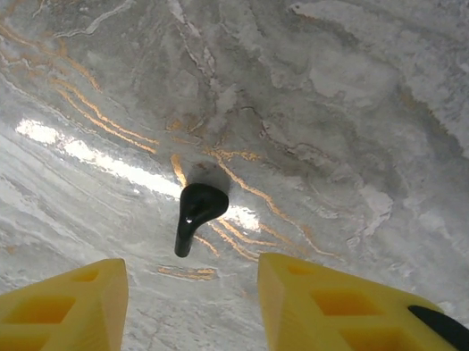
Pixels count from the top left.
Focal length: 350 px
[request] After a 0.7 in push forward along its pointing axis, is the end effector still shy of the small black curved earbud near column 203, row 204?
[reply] yes
